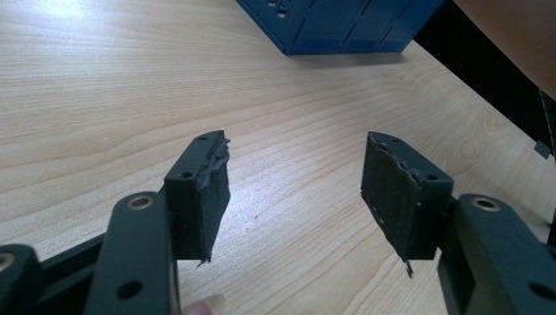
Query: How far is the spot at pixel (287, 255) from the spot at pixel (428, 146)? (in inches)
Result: Around 8.3in, point to point.
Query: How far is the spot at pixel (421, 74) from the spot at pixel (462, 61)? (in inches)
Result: Around 7.6in, point to point.
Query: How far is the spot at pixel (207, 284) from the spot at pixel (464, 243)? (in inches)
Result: Around 4.1in, point to point.
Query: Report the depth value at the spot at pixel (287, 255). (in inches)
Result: About 6.0in from the camera.
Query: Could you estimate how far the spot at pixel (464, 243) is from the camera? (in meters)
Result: Its depth is about 0.066m.
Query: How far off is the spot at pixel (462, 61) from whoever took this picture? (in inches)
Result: 21.2in from the camera.
